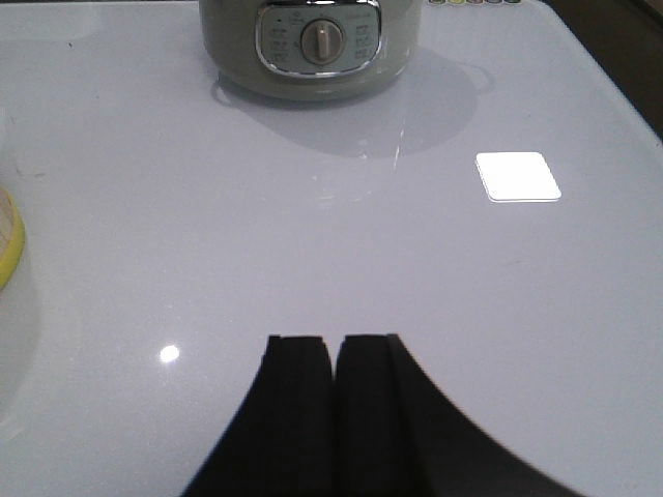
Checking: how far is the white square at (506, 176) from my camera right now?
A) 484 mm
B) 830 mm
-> A
